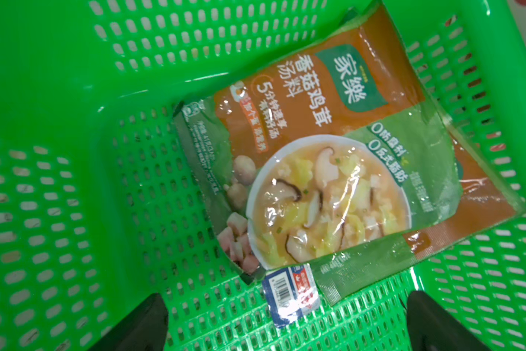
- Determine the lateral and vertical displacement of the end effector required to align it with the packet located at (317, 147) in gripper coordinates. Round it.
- Shift 2cm right and 3cm up.
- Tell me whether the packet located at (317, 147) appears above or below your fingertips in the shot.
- The packet located at (317, 147) appears above the fingertips in the shot.
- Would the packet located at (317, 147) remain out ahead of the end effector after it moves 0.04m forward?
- yes
